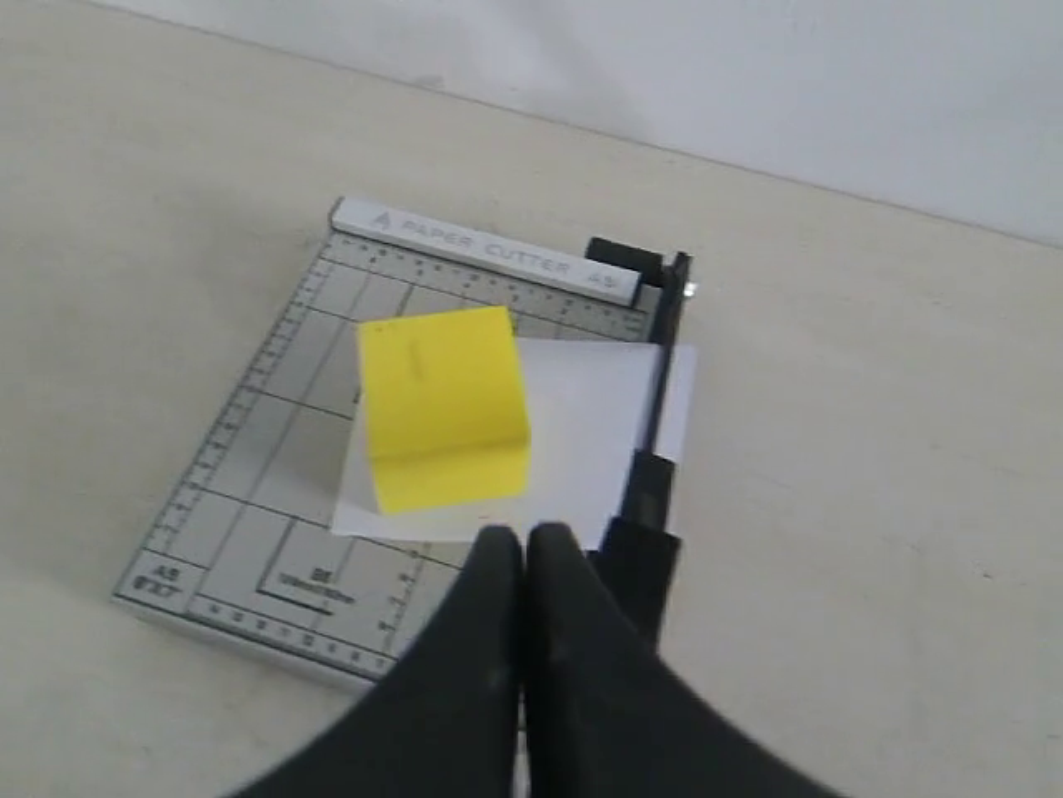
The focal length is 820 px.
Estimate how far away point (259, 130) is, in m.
0.52
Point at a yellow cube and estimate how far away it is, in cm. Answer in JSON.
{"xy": [444, 411], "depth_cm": 30.7}
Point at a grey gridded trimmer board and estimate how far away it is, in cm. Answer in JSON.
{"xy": [238, 564], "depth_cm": 33.3}
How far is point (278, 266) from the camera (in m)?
0.46
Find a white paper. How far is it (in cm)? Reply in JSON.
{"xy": [585, 386], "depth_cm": 38.4}
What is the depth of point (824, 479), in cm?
40.3
